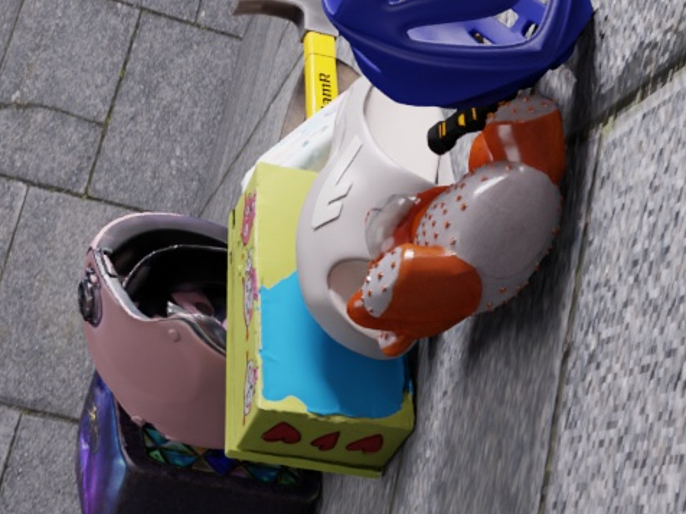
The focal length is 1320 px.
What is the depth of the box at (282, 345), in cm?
98.3
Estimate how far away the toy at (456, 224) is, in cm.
78.4
